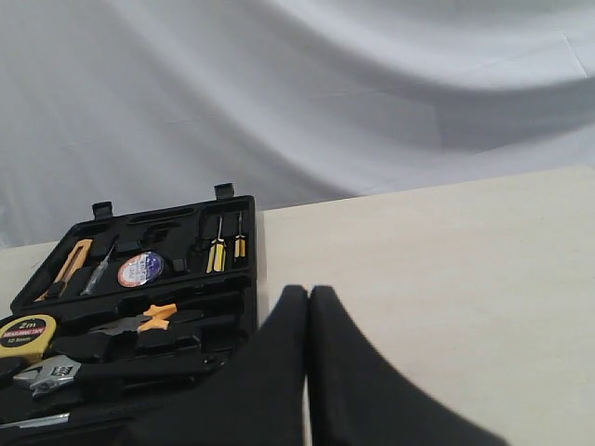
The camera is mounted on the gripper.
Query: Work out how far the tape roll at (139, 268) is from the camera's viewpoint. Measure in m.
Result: 0.52 m
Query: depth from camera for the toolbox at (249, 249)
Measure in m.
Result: 0.53 m
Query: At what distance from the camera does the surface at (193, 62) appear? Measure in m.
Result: 0.74 m
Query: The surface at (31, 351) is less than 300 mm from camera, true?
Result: nope
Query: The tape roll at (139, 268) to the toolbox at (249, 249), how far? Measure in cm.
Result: 13 cm
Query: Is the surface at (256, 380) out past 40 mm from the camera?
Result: yep
